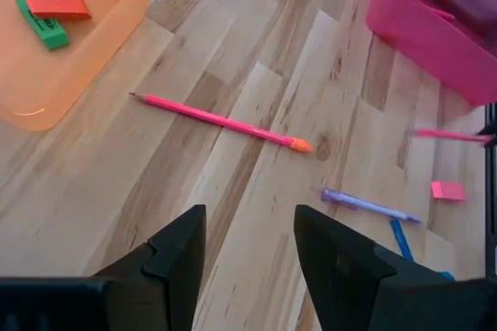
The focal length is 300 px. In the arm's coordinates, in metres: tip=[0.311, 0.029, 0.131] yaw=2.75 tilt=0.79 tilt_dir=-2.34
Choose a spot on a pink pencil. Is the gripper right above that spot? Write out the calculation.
Pink pencil: pixel (296, 143)
Spot straight below the gripper: (179, 255)
Gap right in the image ≈ 0.112 m
Gap up in the image ≈ 0.111 m
Image right, in the arm's axes = (cos(yaw), sin(yaw)) = (cos(2.75), sin(2.75)) = (-0.924, 0.382)
Image up, in the arm's axes = (-sin(yaw), cos(yaw)) = (-0.382, -0.924)
Move = gap right × image right + gap up × image up = 0.112 × (-0.924, 0.382) + 0.111 × (-0.382, -0.924) = (-0.146, -0.060) m
Goal = tip + move = (0.311, 0.029) + (-0.146, -0.060) = (0.165, -0.031) m
Length of the move = √((-0.146)² + (-0.060)²) = 0.158 m
Lined up (within 0.02 m)? 0.158 ≥ 0.02, so no
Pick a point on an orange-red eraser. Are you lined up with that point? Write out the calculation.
Orange-red eraser: pixel (67, 13)
Spot straight below the gripper: (179, 255)
Gap right in the image ≈ -0.114 m
Gap up in the image ≈ 0.200 m
Image right, in the arm's axes = (cos(yaw), sin(yaw)) = (cos(2.75), sin(2.75)) = (-0.924, 0.382)
Image up, in the arm's axes = (-sin(yaw), cos(yaw)) = (-0.382, -0.924)
Move = gap right × image right + gap up × image up = -0.114 × (-0.924, 0.382) + 0.200 × (-0.382, -0.924) = (0.029, -0.228) m
Goal = tip + move = (0.311, 0.029) + (0.029, -0.228) = (0.340, -0.199) m
Length of the move = √(0.029² + (-0.228)²) = 0.230 m
Lined up (within 0.02 m)? 0.230 ≥ 0.02, so no
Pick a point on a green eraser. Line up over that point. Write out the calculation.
Green eraser: pixel (49, 30)
Spot straight below the gripper: (179, 255)
Gap right in the image ≈ -0.125 m
Gap up in the image ≈ 0.179 m
Image right, in the arm's axes = (cos(yaw), sin(yaw)) = (cos(2.75), sin(2.75)) = (-0.924, 0.382)
Image up, in the arm's axes = (-sin(yaw), cos(yaw)) = (-0.382, -0.924)
Move = gap right × image right + gap up × image up = -0.125 × (-0.924, 0.382) + 0.179 × (-0.382, -0.924) = (0.047, -0.213) m
Goal = tip + move = (0.311, 0.029) + (0.047, -0.213) = (0.358, -0.184) m
Length of the move = √(0.047² + (-0.213)²) = 0.218 m
Lined up already (within 0.02 m)? 0.218 ≥ 0.02, so no
